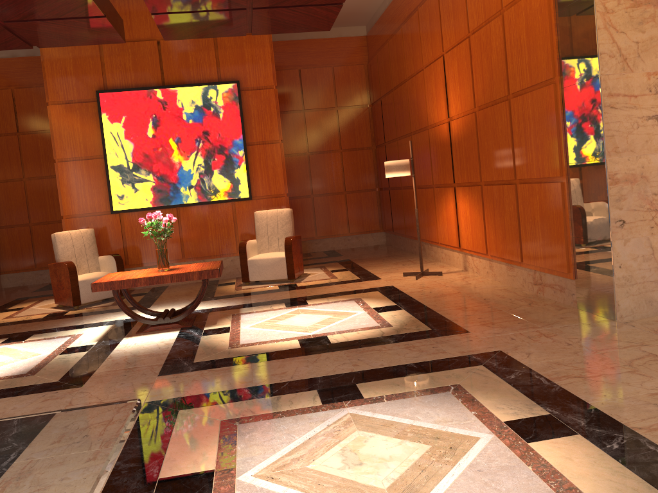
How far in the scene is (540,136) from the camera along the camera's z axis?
4874mm

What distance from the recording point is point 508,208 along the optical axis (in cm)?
562

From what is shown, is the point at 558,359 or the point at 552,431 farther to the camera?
the point at 558,359

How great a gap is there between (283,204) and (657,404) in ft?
20.6

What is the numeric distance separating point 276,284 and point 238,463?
4.96 meters

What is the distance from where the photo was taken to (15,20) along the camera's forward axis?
240 inches

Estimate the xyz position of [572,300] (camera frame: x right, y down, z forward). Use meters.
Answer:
(2.03, 0.64, 4.75)

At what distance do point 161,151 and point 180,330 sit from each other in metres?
3.60

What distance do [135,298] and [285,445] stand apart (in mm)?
5296

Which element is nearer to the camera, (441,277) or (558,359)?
(558,359)

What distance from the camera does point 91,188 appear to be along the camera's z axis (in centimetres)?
808

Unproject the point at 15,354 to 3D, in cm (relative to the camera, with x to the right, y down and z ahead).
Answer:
(-277, 116, 502)

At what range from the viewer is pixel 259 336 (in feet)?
15.8

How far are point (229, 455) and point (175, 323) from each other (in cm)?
299

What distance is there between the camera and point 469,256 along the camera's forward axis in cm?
690

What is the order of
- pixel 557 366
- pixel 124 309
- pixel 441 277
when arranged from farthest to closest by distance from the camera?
pixel 441 277 > pixel 124 309 > pixel 557 366

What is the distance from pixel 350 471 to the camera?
93.6 inches

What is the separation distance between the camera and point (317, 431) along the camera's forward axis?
2.81 m

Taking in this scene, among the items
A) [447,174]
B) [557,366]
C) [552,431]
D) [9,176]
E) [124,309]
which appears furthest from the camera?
[9,176]

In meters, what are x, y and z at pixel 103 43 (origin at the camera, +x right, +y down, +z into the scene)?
(-2.84, -2.27, 7.17)

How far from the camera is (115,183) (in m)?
8.07

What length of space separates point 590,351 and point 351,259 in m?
5.79

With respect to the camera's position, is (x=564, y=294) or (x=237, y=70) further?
(x=237, y=70)
